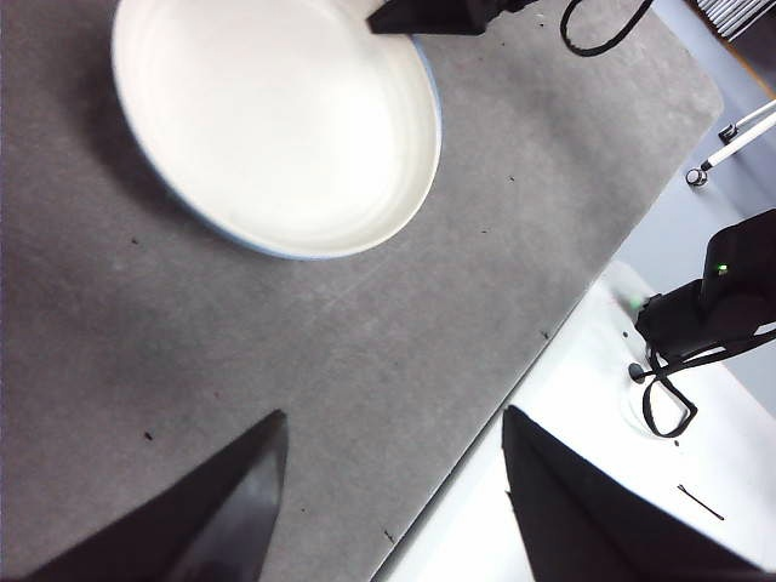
**Question:** What is the depth value of the white plate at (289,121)?
**Answer:** approximately 0.384 m

**Question:** How much lateral travel brings the tool tip in line with the white plate?
**Answer:** 0.076 m to the left

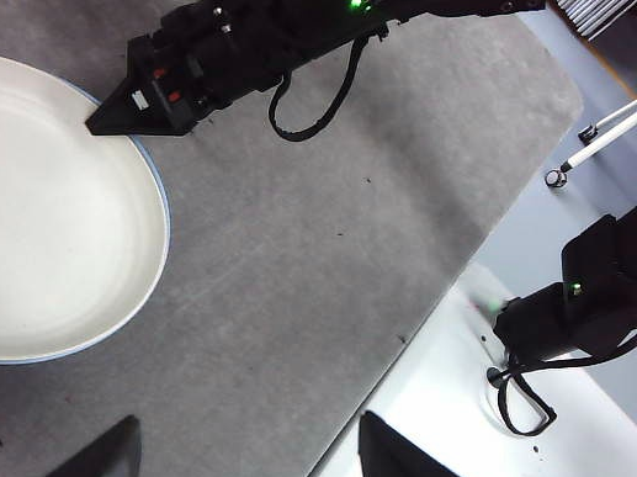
**Question:** What is the depth value of the round matte cream white plate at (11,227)?
**Answer:** approximately 0.334 m

**Question:** How much lateral travel brings the tool tip in line with the round matte cream white plate?
**Answer:** 0.144 m to the left

